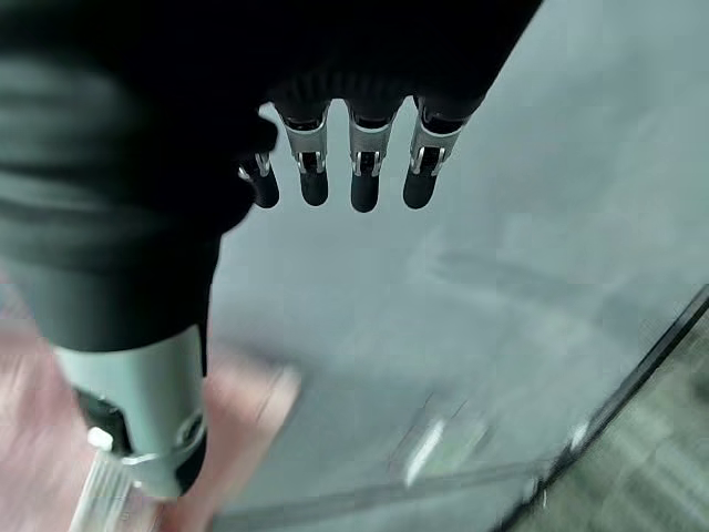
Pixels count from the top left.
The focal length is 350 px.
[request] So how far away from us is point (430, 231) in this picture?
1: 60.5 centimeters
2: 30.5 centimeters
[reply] 2
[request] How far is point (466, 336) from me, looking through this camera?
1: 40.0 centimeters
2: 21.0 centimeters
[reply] 1
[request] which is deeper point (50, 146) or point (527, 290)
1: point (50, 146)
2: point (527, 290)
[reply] 2
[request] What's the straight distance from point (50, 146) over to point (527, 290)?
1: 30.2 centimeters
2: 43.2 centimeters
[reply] 2
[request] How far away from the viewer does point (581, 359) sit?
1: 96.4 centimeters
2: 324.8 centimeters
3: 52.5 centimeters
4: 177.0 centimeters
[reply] 3
